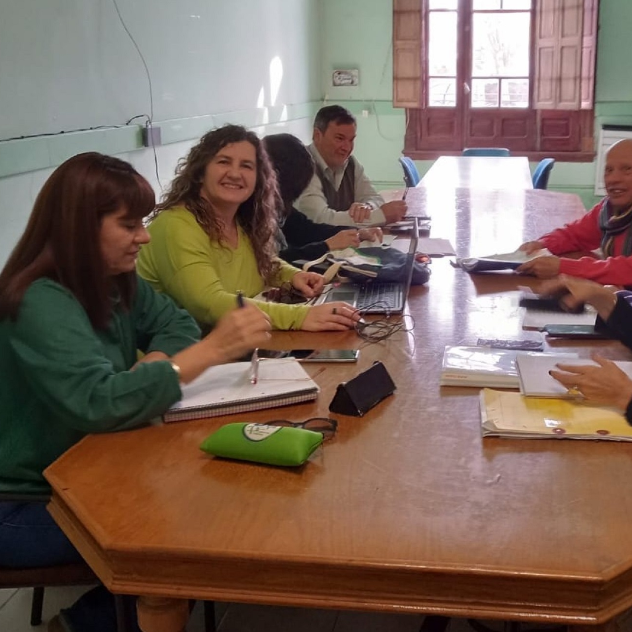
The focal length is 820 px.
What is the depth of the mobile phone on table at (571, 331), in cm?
204.7
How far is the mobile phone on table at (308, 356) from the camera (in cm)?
189.3
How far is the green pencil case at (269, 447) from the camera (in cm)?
133.0
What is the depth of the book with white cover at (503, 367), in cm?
173.5
